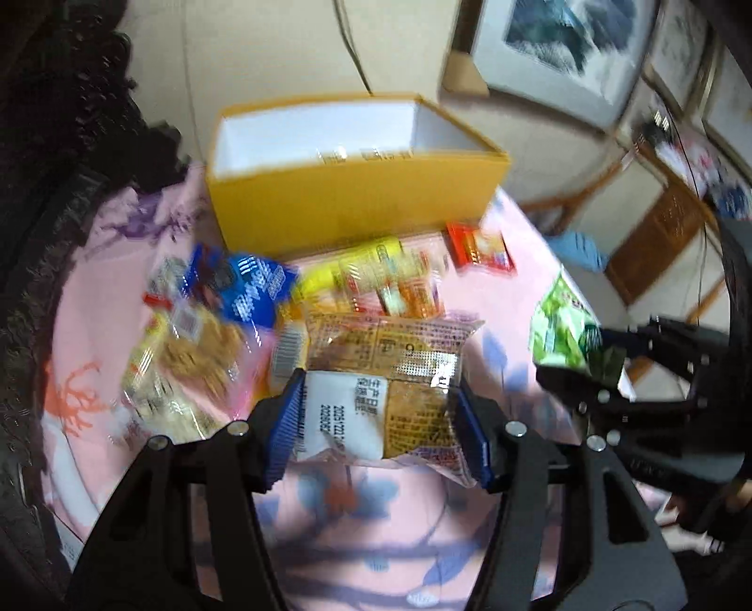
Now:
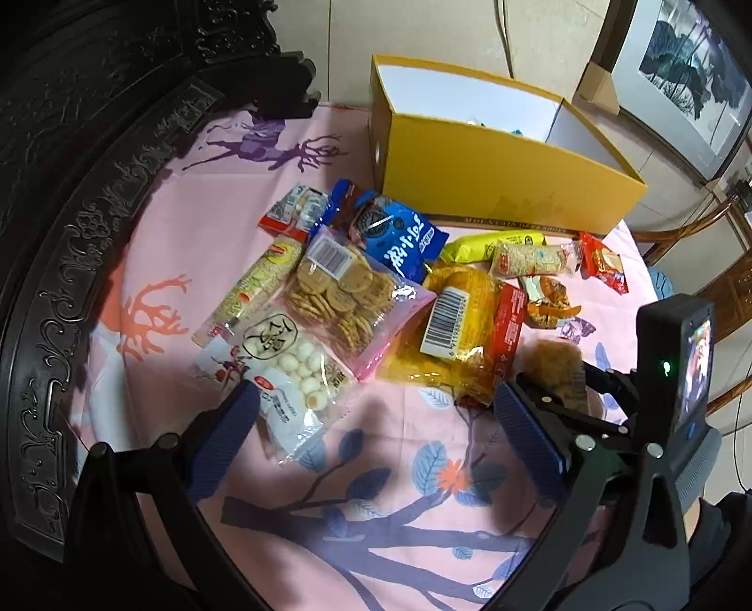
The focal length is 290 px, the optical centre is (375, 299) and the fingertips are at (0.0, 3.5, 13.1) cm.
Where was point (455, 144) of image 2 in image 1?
[282, 190]
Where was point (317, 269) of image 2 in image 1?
[180, 335]
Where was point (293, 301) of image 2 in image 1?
[170, 365]
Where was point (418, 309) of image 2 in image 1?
[267, 351]
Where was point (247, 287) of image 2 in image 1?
[137, 359]
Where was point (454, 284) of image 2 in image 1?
[294, 320]
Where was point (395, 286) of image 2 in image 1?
[242, 337]
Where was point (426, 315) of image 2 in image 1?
[270, 358]
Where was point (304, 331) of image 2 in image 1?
[177, 390]
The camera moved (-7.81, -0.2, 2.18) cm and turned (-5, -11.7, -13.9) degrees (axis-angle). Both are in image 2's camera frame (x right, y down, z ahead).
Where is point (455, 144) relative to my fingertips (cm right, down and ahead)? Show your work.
In image 1: (282, 190)
Lens distortion: too large to triangulate
Depth ≈ 20.0 cm
Right of the camera ≈ 6.4 cm
Down from the camera ≈ -12.3 cm
From the fingertips = (right, down, depth) - fingertips = (6.4, -12.3, 20.0) - (0.0, 3.5, 13.1) = (6.4, -15.8, 6.9) cm
Is that point where the fingertips would close? no
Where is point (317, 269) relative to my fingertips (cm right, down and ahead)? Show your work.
In image 1: (180, 335)
Lens distortion: too large to triangulate
Depth ≈ 20.9 cm
Right of the camera = (x - centre x) × depth / focal length = (317 - 375) × 20.9 / 290 = -4.2 cm
Down from the camera = (y - centre y) × depth / focal length = (269 - 299) × 20.9 / 290 = -2.2 cm
From the fingertips = (right, down, depth) - fingertips = (-4.2, -2.2, 20.9) - (0.0, 3.5, 13.1) = (-4.2, -5.7, 7.8) cm
Is that point where the fingertips would close? no
